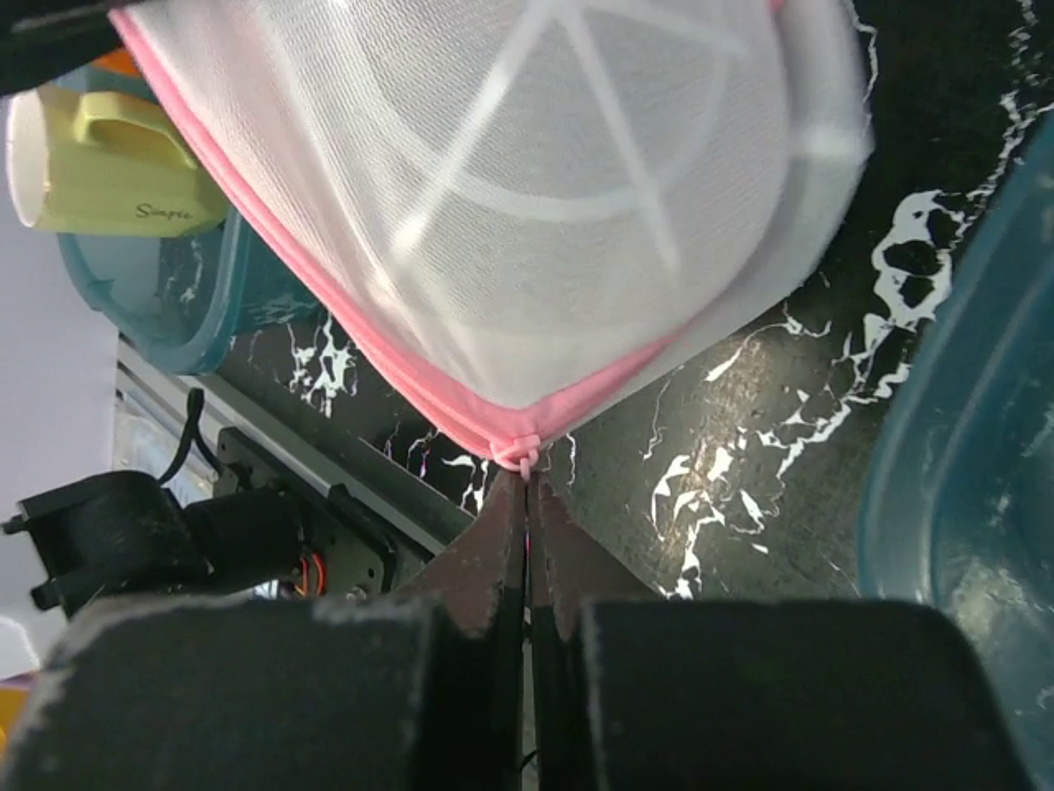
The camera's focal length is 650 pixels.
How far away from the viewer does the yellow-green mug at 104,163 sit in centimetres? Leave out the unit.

36.9

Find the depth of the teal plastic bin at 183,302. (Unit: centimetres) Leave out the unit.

51.7

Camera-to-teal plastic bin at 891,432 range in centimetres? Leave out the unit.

14.7

